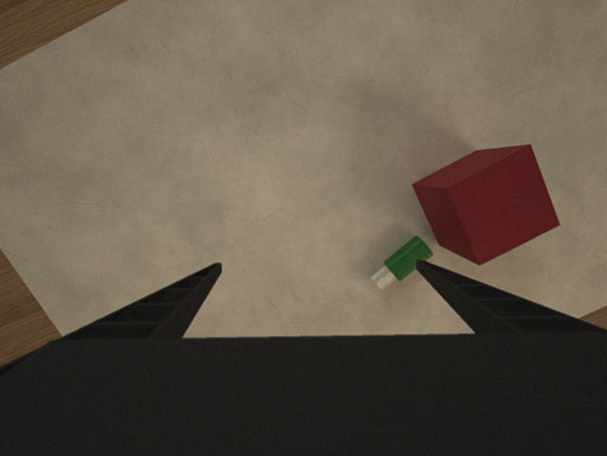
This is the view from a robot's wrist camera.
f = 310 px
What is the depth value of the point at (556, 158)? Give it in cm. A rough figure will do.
23 centimeters.
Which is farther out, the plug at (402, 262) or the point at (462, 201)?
The plug at (402, 262).
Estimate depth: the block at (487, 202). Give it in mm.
183 millimeters.
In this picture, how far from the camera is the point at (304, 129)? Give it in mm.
223 millimeters.
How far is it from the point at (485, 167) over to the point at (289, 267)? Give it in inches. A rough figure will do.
6 inches.
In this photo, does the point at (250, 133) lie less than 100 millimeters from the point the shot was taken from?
No.
